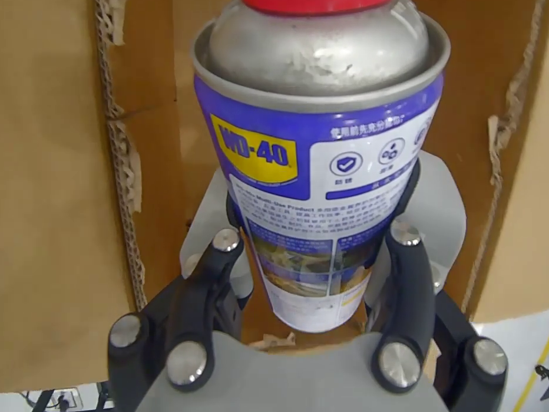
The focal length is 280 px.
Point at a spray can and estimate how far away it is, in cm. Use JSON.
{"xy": [318, 73], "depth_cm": 5.7}
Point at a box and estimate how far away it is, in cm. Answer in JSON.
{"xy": [78, 157], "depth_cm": 11.6}
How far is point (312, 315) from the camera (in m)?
0.12
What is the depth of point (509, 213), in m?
0.19
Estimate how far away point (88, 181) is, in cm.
12.0
